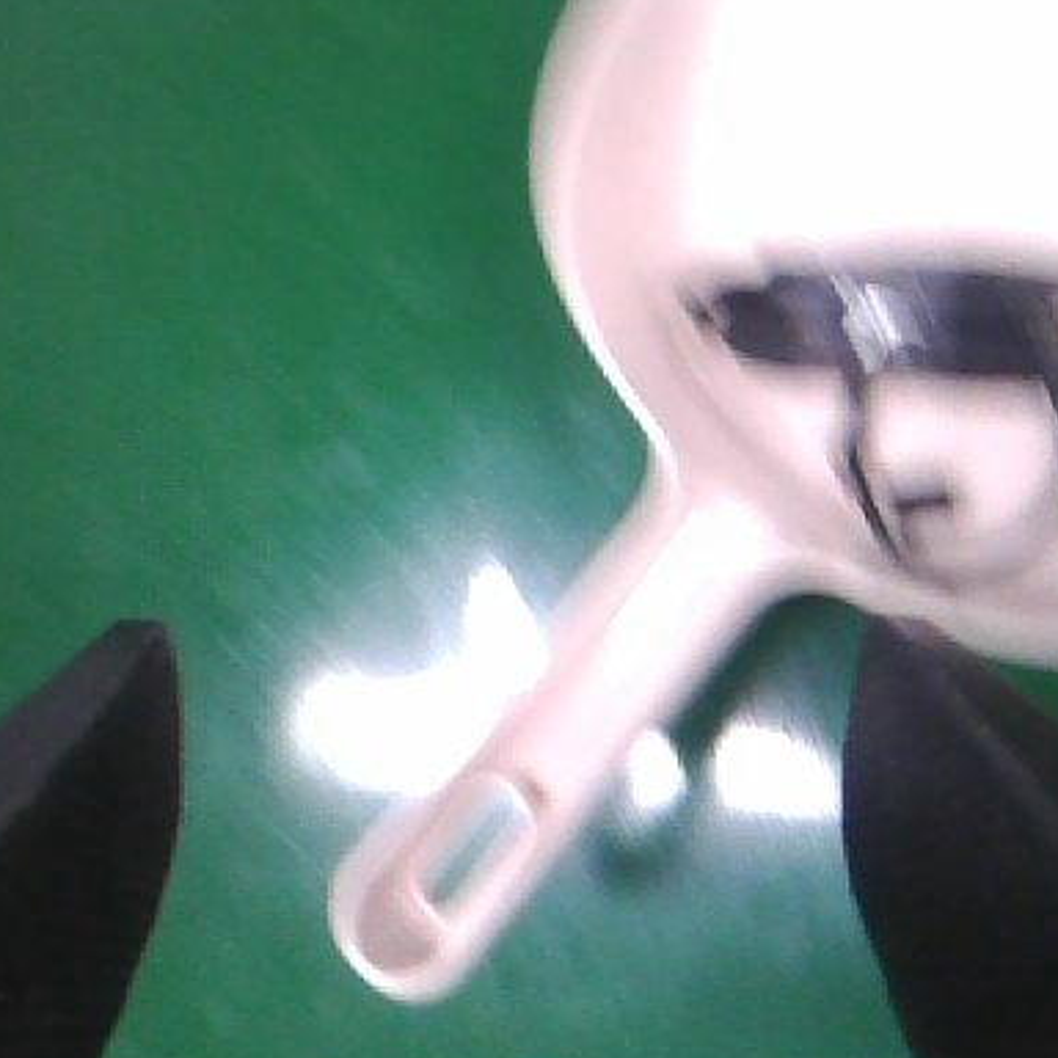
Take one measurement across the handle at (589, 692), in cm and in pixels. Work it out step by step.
Physical span ~ 12.8 cm
Endpoints: (360, 970), (744, 505)
Span in pixels = sqrt((744 - 360)**2 + (970 - 505)**2) = 603 px
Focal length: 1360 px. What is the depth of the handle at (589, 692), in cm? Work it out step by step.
Distance = focal length * physical span / span in pixels = 1360 * 12.8 / 603 = 28.9 cm
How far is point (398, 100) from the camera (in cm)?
42.2
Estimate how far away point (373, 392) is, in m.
0.41
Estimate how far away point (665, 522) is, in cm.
30.9
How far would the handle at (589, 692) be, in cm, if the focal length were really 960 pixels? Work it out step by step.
Distance = focal length * physical span / span in pixels = 960 * 12.8 / 603 = 20.4 cm
